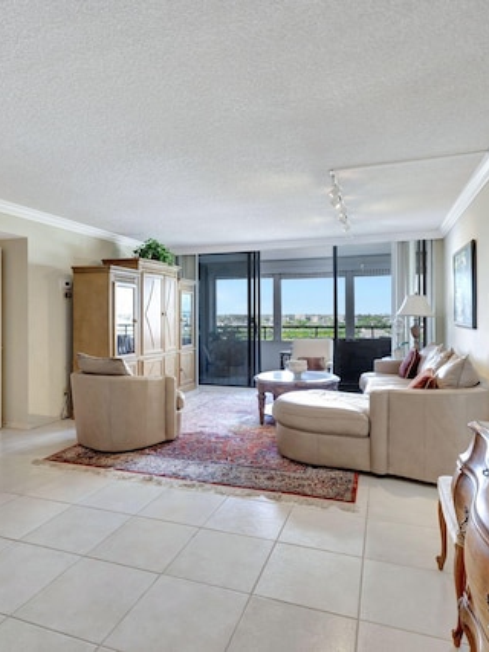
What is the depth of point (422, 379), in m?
3.435
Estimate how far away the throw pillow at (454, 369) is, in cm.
331.1
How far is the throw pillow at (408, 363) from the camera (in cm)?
524.6
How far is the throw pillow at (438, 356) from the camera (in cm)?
420.3
